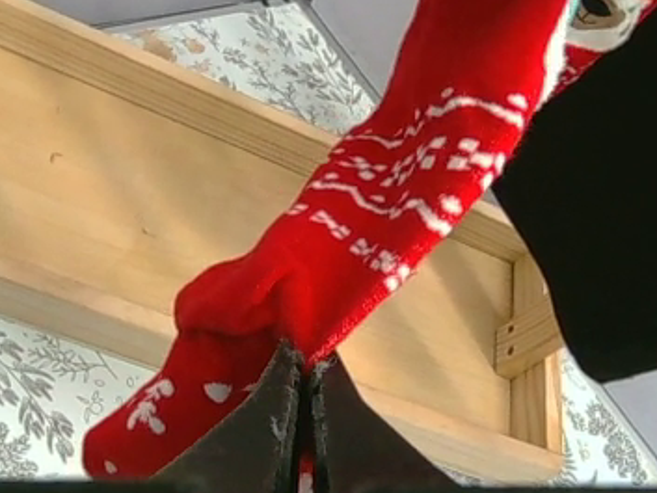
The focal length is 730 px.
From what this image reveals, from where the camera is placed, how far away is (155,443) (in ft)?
0.52

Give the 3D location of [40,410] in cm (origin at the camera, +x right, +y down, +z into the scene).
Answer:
(-18.6, 10.5, 46.3)

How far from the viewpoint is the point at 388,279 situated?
5.83 inches

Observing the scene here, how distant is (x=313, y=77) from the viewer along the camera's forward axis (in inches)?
29.18

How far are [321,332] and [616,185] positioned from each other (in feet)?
1.05

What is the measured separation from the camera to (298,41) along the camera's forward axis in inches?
29.98

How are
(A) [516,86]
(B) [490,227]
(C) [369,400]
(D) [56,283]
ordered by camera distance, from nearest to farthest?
(A) [516,86] → (D) [56,283] → (C) [369,400] → (B) [490,227]

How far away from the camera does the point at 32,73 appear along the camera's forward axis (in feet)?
1.93

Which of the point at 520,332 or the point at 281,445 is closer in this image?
the point at 281,445

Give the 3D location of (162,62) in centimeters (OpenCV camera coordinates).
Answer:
(-13.5, -14.9, 59.3)

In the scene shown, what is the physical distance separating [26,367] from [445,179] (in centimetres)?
40.1

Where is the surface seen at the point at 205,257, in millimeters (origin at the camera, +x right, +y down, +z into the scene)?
(-95, 9, 567)

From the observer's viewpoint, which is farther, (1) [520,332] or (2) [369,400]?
(1) [520,332]

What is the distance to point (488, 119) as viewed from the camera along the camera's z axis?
0.15m

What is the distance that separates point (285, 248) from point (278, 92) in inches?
22.60

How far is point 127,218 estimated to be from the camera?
555 mm

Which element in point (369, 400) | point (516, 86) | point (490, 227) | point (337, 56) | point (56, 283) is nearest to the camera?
point (516, 86)

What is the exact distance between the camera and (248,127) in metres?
0.62

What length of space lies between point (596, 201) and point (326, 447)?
37.3 centimetres

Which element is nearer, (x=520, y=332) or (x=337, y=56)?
(x=520, y=332)

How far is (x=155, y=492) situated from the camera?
0.03m

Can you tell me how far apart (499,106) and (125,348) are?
15.43 inches

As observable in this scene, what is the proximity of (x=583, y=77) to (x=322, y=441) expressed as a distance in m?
0.37
